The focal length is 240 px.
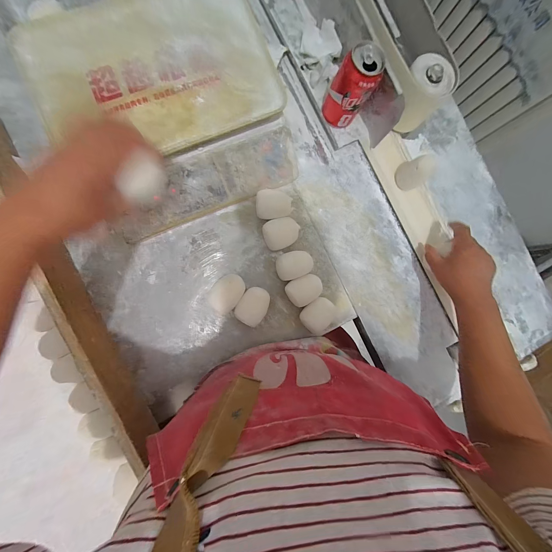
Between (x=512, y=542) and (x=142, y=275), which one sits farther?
(x=142, y=275)

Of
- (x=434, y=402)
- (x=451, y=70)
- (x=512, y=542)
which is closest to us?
(x=512, y=542)

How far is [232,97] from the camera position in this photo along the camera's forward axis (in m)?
0.361

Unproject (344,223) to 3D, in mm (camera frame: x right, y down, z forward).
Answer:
(134, -104, 479)

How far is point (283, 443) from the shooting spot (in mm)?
212

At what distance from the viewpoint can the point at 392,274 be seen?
481mm

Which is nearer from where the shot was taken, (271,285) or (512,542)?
(512,542)

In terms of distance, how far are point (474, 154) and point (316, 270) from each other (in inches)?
16.89

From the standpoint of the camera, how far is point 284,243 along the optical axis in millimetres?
434

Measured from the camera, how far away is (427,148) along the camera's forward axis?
0.503 metres

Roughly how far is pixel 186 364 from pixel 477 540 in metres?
0.410

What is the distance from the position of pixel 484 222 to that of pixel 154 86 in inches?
25.91

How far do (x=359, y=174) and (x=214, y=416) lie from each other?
48.1 cm

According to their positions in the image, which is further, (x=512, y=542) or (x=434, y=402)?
(x=434, y=402)

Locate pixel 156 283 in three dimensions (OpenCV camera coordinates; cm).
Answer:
(-21.6, 1.3, 43.9)

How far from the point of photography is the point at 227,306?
1.372ft

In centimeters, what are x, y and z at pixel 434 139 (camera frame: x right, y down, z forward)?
(33.1, -28.5, 50.8)

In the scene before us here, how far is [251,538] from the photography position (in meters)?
0.162

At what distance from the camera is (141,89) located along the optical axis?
351mm

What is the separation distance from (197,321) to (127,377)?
146 millimetres

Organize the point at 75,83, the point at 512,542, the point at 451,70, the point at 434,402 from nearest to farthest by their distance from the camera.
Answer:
the point at 512,542, the point at 75,83, the point at 451,70, the point at 434,402

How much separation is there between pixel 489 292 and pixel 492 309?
0.028 metres

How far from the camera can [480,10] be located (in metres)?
0.839
